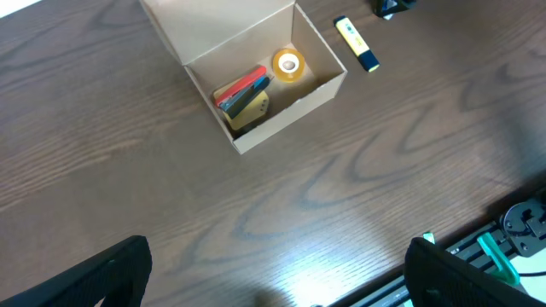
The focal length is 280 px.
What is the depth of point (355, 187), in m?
0.459
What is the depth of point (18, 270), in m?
0.441
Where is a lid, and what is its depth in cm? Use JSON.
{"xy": [200, 22], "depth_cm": 41.4}
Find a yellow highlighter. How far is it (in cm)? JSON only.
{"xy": [368, 60], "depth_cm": 48.2}
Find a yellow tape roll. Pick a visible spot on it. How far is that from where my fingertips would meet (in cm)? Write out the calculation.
Where the fingertips would meet: at (272, 251), depth: about 9.5 cm
Yellow tape roll: at (288, 62), depth: about 48.7 cm
Ahead = object depth - fingertip depth = 48.7 - 9.5 = 39.2 cm
Right of the fingertips: about 2.5 cm
Down from the fingertips: about -19.4 cm
Total distance = sqrt(ahead^2 + right^2 + down^2) = sqrt(39.2^2 + 2.5^2 + (-19.4)^2) = 43.8 cm
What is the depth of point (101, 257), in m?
0.075
